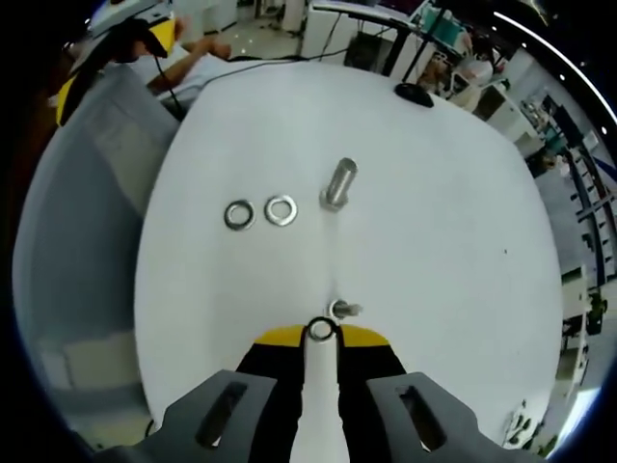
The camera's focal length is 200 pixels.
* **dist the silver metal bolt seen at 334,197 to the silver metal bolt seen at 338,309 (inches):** 4.4
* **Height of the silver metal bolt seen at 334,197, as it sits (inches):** 2.6
